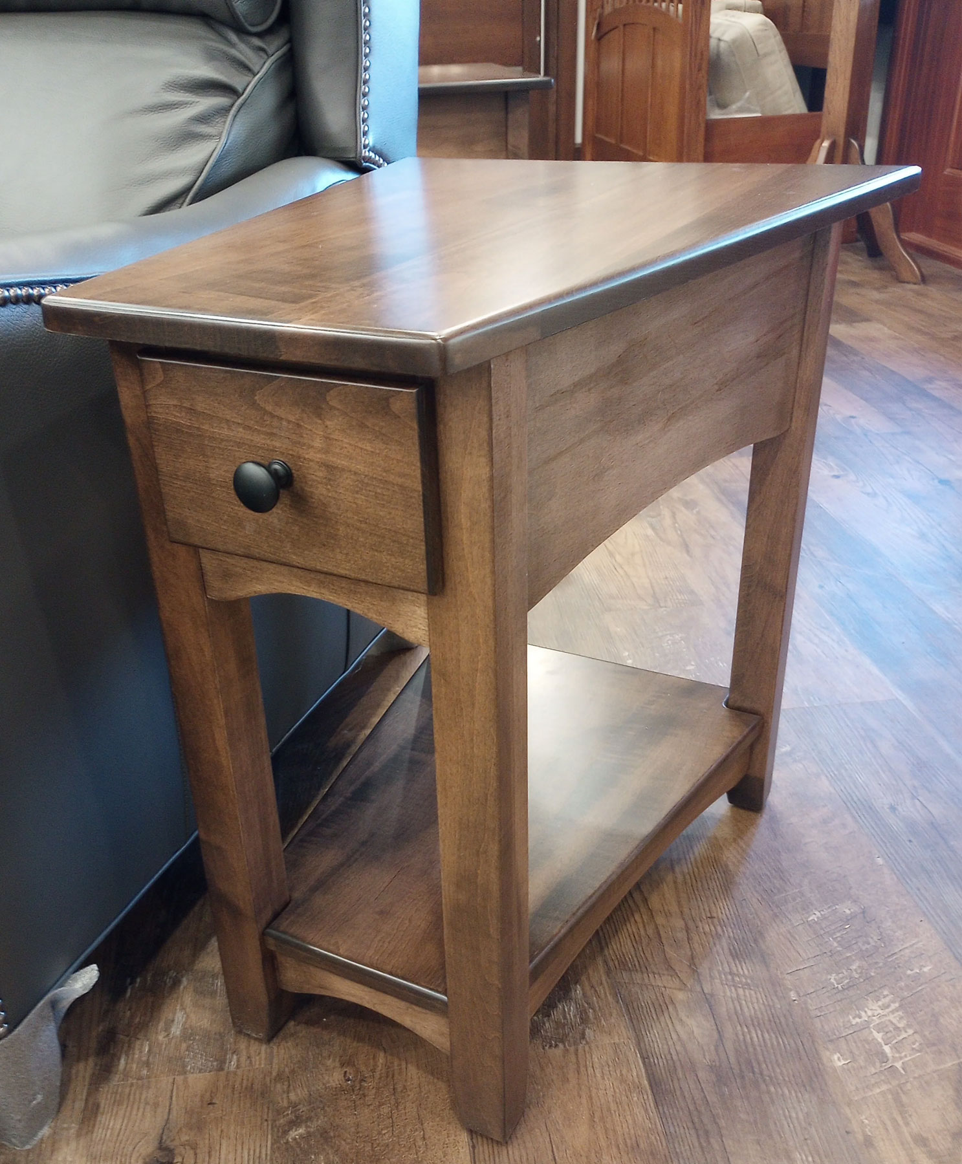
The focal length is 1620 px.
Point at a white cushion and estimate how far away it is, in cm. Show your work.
Location: (749, 66)
Edge pixels: (722, 0), (769, 114)
Apparent span = √((769 - 722)² + (114 - 0)²) = 123 px
True span ≈ 29.5 cm
Distance = focal length · true span / apparent span = 1620 · 29.5 / 123 = 388.5 cm
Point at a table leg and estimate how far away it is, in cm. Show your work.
Location: (486, 737)
Edge pixels: (480, 370), (486, 1133)
Apparent span = √((486 - 480)² + (1133 - 370)²) = 763 px
True span ≈ 53.7 cm
Distance = focal length · true span / apparent span = 1620 · 53.7 / 763 = 114.0 cm
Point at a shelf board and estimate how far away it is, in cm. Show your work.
Location: (577, 822)
Edge pixels: (266, 937), (755, 717)
Apparent span = √((755 - 266)² + (937 - 717)²) = 536 px
True span ≈ 49.6 cm
Distance = focal length · true span / apparent span = 1620 · 49.6 / 536 = 149.9 cm
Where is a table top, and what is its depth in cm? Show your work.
Location: (462, 256)
Edge pixels: (50, 326), (917, 186)
Apparent span = √((917 - 50)² + (326 - 186)²) = 878 px
True span ≈ 62.1 cm
Distance = focal length · true span / apparent span = 1620 · 62.1 / 878 = 114.6 cm
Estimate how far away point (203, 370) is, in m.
1.097
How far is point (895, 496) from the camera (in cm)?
246.0
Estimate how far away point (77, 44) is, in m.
1.770
